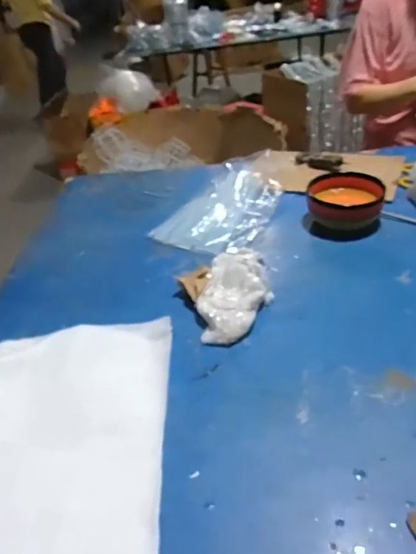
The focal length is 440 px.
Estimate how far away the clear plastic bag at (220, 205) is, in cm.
97.1
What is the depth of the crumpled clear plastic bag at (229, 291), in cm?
73.4
